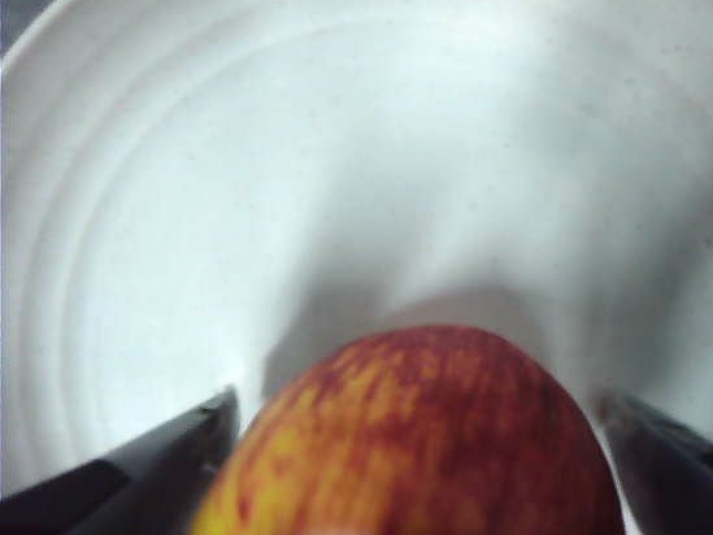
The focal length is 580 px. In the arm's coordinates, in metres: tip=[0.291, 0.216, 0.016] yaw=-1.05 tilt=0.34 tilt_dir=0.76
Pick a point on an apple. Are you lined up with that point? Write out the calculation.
Apple: pixel (416, 464)
Going straight down, the gripper lands at: (425, 406)
Gap right in the picture ≈ 0.002 m
Gap up in the picture ≈ 0.006 m, after correcting for the viewing angle (in raw pixels, the point is below the landing spot)
Picture right, in the arm's axes = (cos(yaw), sin(yaw)) = (cos(-1.05), sin(-1.05)) = (0.498, -0.867)
Picture up, in the arm's axes = (-sin(yaw), cos(yaw)) = (0.867, 0.498)
Move = gap right × picture right + gap up × picture up = 0.002 × (0.498, -0.867) + 0.006 × (0.867, 0.498) = (0.006, 0.001) m
New position = tip + move = (0.291, 0.216) + (0.006, 0.001) = (0.297, 0.217) m
Distance to move = √(0.006² + 0.001²) = 0.006 m
Lined up (within 0.02 m)? 0.006 < 0.02, so yes
